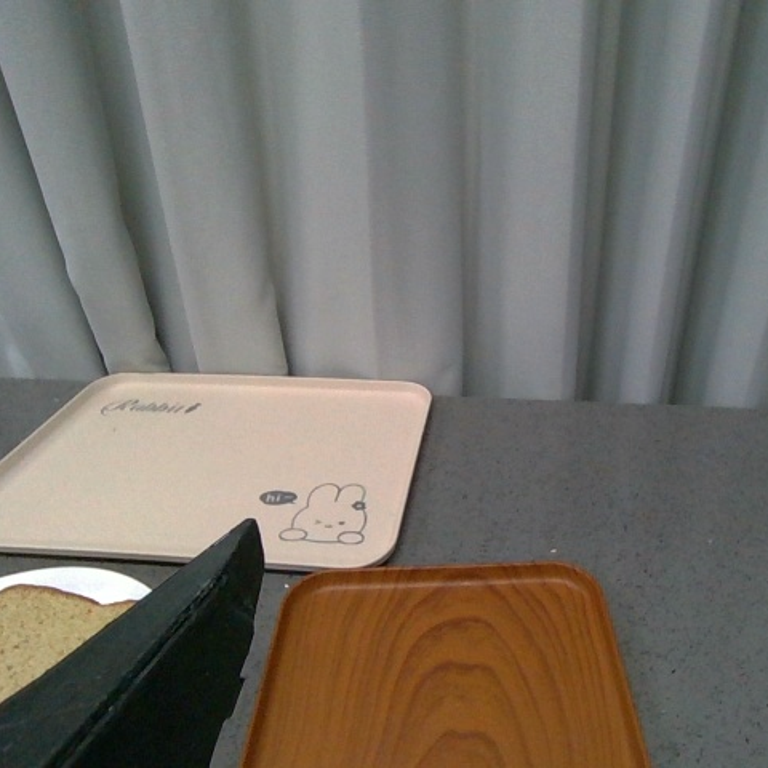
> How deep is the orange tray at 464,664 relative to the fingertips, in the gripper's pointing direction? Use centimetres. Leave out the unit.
18.5
